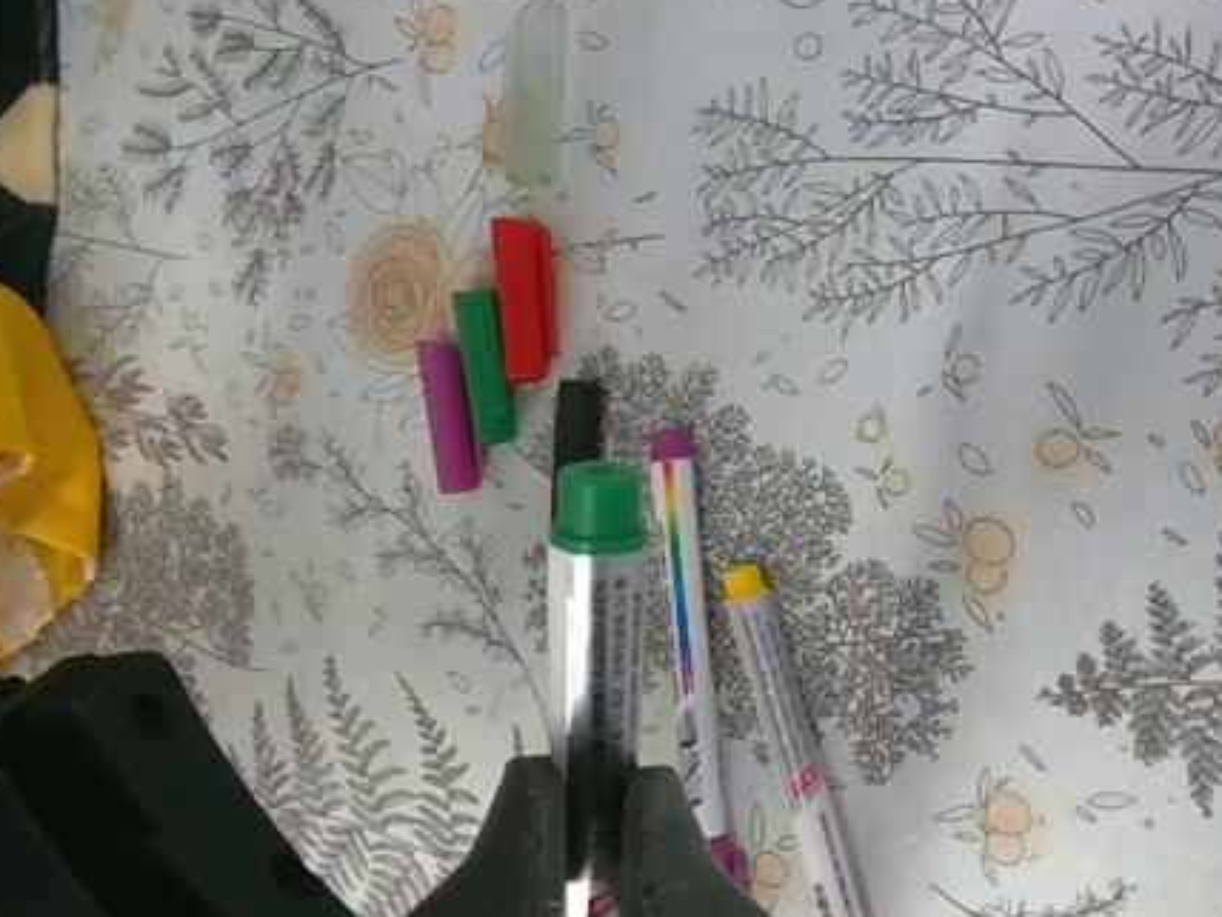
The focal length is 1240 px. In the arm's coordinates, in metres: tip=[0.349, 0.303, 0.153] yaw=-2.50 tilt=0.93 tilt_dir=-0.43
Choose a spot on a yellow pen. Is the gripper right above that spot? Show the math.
Yellow pen: at (798, 784)
Going straight down, the gripper lands at: (971, 664)
Gap right in the picture ≈ -0.038 m
Gap up in the picture ≈ -0.029 m
Picture right, in the arm's axes = (cos(yaw), sin(yaw)) = (cos(-2.50), sin(-2.50)) = (-0.801, -0.598)
Picture up, in the arm's axes = (-sin(yaw), cos(yaw)) = (0.598, -0.801)
Move = gap right * picture right + gap up * picture up = -0.038 * (-0.801, -0.598) + (-0.029) * (0.598, -0.801) = (0.013, 0.046) m
Target = tip + move = (0.349, 0.303) + (0.013, 0.046) = (0.362, 0.349) m
Distance to move = sqrt(0.013^2 + 0.046^2) = 0.048 m
Lined up (within 0.02 m)? 0.048 >= 0.02, so no
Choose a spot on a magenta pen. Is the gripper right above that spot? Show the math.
Magenta pen: at (686, 655)
Going straight down, the gripper lands at: (971, 664)
Gap right in the picture ≈ -0.067 m
Gap up in the picture ≈ -0.001 m
Picture right, in the arm's axes = (cos(yaw), sin(yaw)) = (cos(-2.50), sin(-2.50)) = (-0.801, -0.598)
Picture up, in the arm's axes = (-sin(yaw), cos(yaw)) = (0.598, -0.801)
Move = gap right * picture right + gap up * picture up = -0.067 * (-0.801, -0.598) + (-0.001) * (0.598, -0.801) = (0.053, 0.041) m
Target = tip + move = (0.349, 0.303) + (0.053, 0.041) = (0.402, 0.344) m
Distance to move = sqrt(0.053^2 + 0.041^2) = 0.067 m
Lined up (within 0.02 m)? 0.067 >= 0.02, so no
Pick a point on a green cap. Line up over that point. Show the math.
Green cap: at (598, 504)
Going straight down, the gripper lands at: (971, 664)
Gap right in the picture ≈ 0.021 m (as if seen from straight overhead; perspective puts the point's pixel left of the landing spot)
Gap up in the picture ≈ 0.034 m
Picture right, in the arm's axes = (cos(yaw), sin(yaw)) = (cos(-2.50), sin(-2.50)) = (-0.801, -0.598)
Picture up, in the arm's axes = (-sin(yaw), cos(yaw)) = (0.598, -0.801)
Move = gap right * picture right + gap up * picture up = 0.021 * (-0.801, -0.598) + 0.034 * (0.598, -0.801) = (0.004, -0.040) m
Target = tip + move = (0.349, 0.303) + (0.004, -0.040) = (0.353, 0.263) m
Distance to move = sqrt(0.004^2 + (-0.040)^2) = 0.040 m
Already lined up (within 0.02 m)? 0.040 >= 0.02, so no
